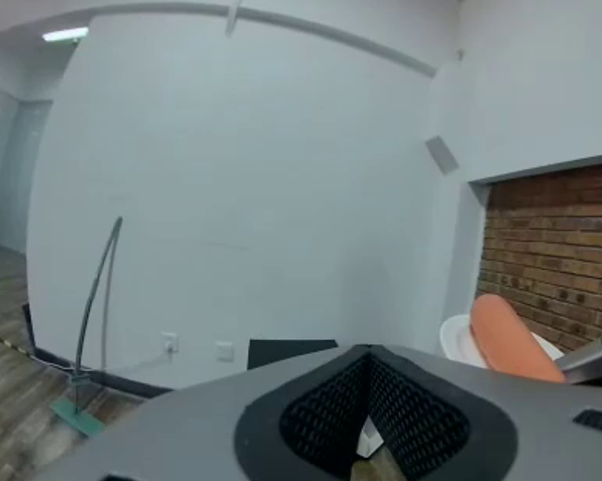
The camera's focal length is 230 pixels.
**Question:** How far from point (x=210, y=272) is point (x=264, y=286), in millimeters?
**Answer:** around 259 millimeters

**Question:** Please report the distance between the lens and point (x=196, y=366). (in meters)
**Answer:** around 1.124 meters

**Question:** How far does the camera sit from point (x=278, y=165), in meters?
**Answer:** around 1.092 meters

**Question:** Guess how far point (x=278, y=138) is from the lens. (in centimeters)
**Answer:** around 108.3 centimeters

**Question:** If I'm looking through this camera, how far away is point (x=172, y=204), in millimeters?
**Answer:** around 1073 millimeters

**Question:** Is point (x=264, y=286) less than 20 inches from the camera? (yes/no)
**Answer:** no

